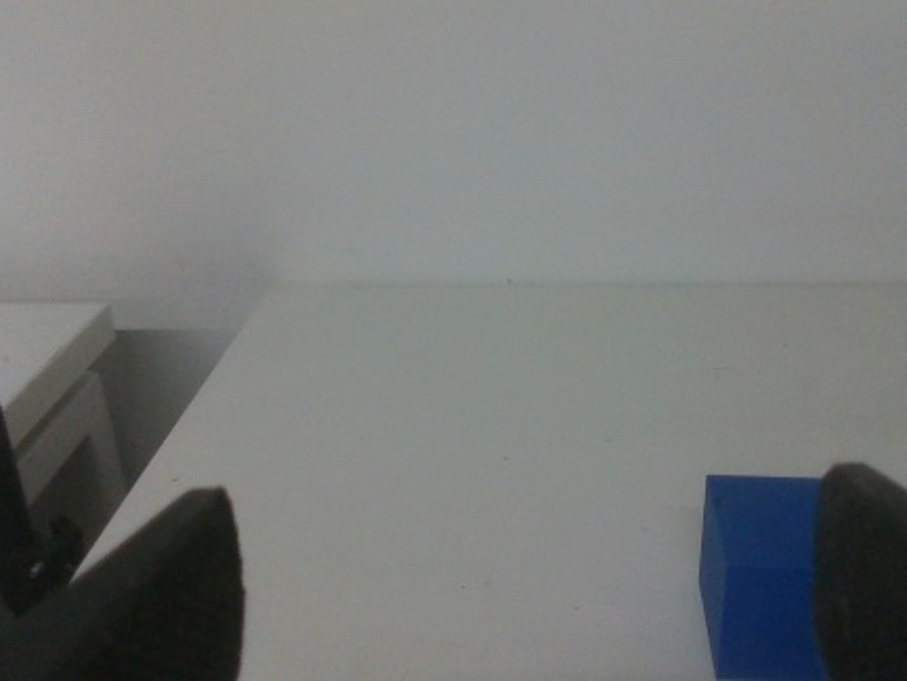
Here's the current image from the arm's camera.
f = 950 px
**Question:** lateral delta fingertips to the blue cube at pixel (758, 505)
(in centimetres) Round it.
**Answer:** 8 cm to the right

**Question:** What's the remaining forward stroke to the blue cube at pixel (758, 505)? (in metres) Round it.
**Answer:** roughly 0.18 m

